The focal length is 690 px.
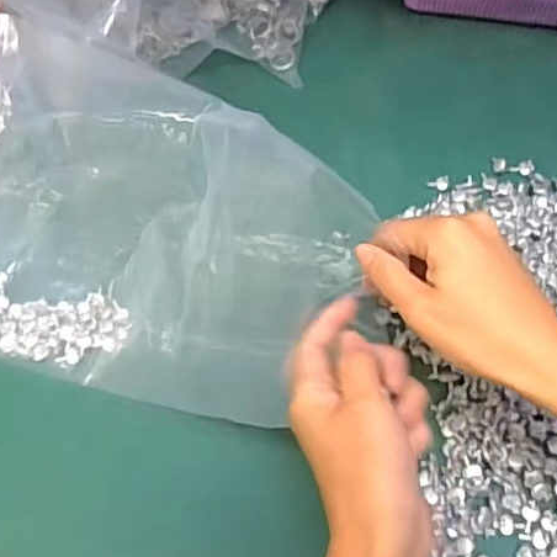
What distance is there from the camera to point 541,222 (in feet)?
1.54

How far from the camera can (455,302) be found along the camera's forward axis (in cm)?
31.3

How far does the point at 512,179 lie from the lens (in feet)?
1.65

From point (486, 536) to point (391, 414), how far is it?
0.13 meters

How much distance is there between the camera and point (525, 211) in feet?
1.55

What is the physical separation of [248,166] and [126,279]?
0.10m

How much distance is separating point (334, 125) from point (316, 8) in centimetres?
12.1

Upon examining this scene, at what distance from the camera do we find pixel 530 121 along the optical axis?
1.764 feet

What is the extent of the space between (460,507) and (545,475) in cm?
5.6

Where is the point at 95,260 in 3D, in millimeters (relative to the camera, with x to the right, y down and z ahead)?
(-120, -13, 459)

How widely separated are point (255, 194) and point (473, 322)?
133mm

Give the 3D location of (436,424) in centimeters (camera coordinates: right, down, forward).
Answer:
(9.7, 8.8, 41.9)

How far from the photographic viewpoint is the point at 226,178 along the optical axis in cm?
36.5

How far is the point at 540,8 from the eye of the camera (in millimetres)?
566

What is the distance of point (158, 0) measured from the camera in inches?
22.27

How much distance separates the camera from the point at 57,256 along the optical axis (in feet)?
1.53

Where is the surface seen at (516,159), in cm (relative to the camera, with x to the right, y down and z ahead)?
(18.1, -9.1, 51.4)
